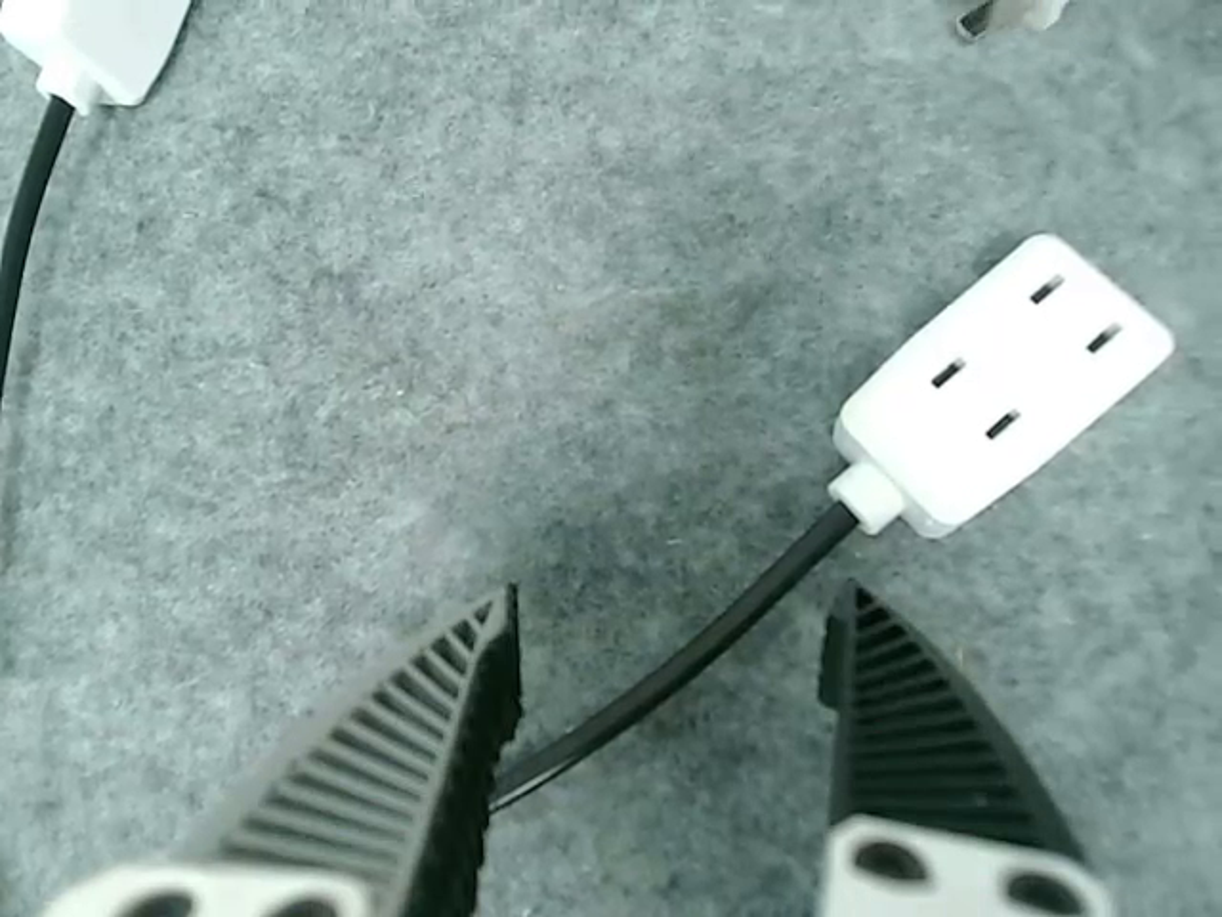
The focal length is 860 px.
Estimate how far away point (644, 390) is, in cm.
17.6
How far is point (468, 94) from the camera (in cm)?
20.2
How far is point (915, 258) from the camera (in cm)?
17.5
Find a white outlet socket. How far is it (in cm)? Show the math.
Position in the image: (1003, 383)
Edge pixels: (888, 477), (1114, 285)
Size in pixels = √((1114 − 888)² + (477 − 285)²) = 297 px
Actual size ≈ 4.9 cm
Distance from the camera = focal length × actual size ÷ size in pixels = 860 × 4.9 ÷ 297 = 14.2 cm
